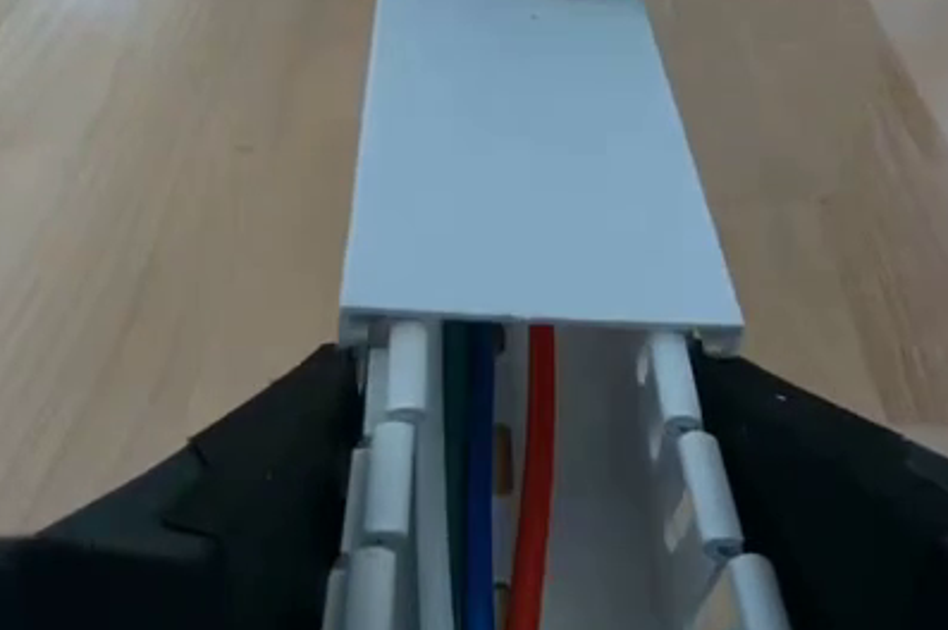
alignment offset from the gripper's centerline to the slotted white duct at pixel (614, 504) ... 0.02 m right / 0.03 m down
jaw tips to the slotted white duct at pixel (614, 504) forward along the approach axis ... 0.01 m
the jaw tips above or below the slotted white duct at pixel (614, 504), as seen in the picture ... above
